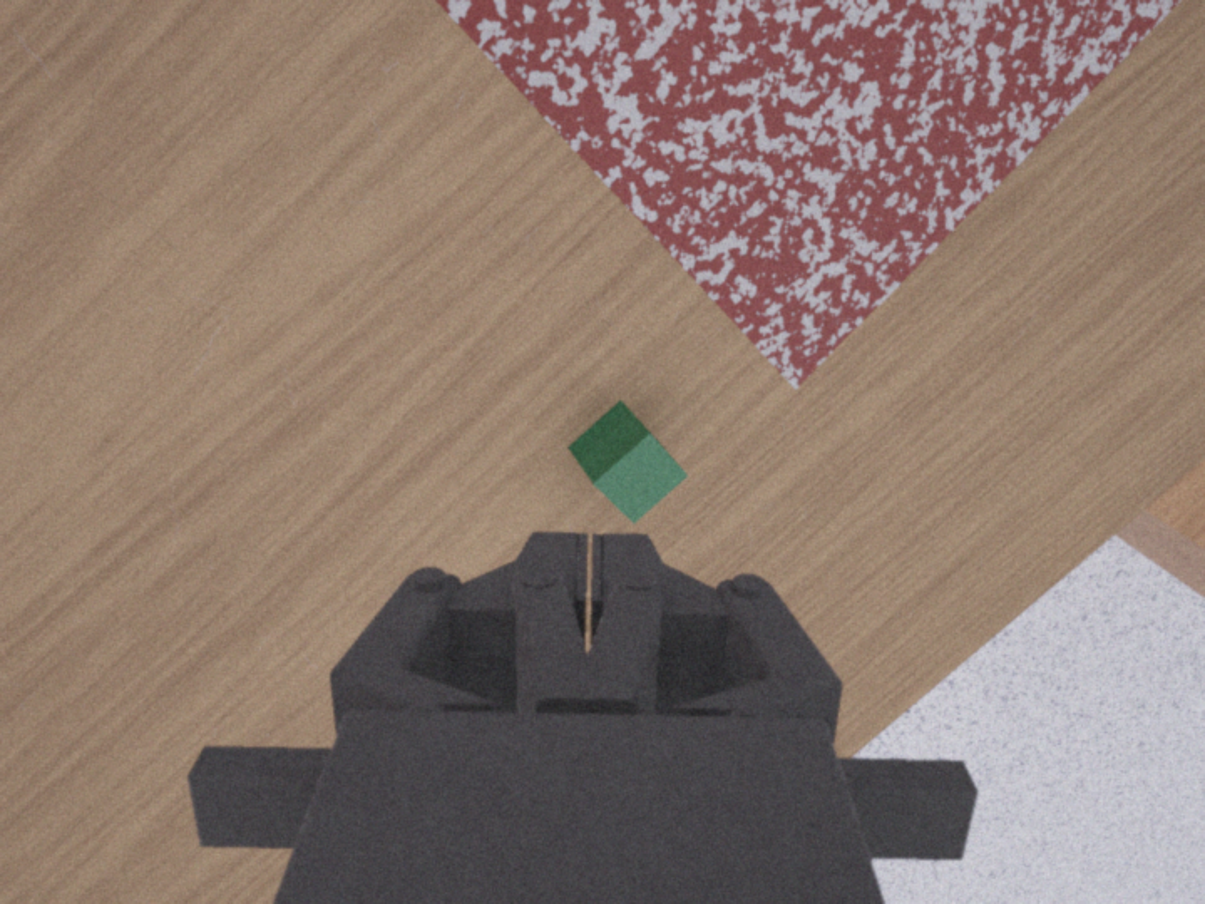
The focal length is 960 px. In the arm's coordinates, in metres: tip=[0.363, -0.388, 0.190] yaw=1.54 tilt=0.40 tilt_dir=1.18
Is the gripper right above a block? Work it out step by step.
Block: pixel (626, 462)
Spot straight below the gripper: (407, 278)
Offset right in the image ≈ 0.059 m
Offset up in the image ≈ -0.059 m
Image right, in the arm's axes = (cos(yaw), sin(yaw)) = (cos(1.54), sin(1.54)) = (0.031, 1.000)
Image up, in the arm's axes = (-sin(yaw), cos(yaw)) = (-1.000, 0.031)
Move = offset right · image right + offset up · image up = 0.059 · (0.031, 1.000) + (-0.059) · (-1.000, 0.031) = (0.061, 0.057) m
New position = tip + move = (0.363, -0.388) + (0.061, 0.057) = (0.424, -0.331) m
Length of the move = √(0.061² + 0.057²) = 0.083 m
Lined up (within 0.02 m)? 0.083 ≥ 0.02, so no
